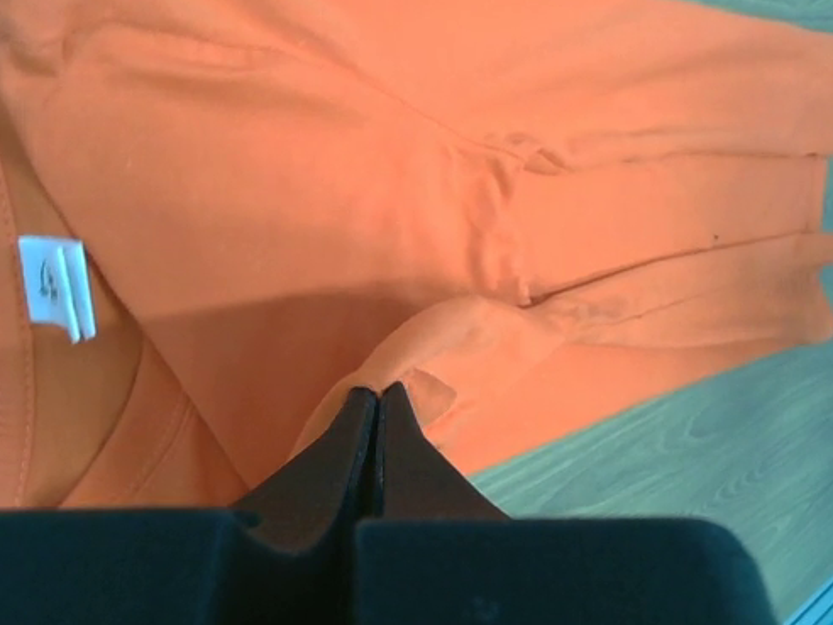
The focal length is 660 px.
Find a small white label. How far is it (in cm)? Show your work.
Pixel: (55, 261)
Opposite edges: (50, 237), (62, 328)
Size in the image = √((62 − 50)² + (328 − 237)²) = 92 px
Actual size ≈ 2.6 cm
Distance from the camera = focal length × actual size ÷ size in the image = 660 × 2.6 ÷ 92 = 18.7 cm
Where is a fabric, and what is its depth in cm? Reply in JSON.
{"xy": [344, 158], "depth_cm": 25.4}
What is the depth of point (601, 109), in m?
0.346
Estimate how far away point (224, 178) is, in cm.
22.4
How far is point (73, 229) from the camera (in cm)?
19.6
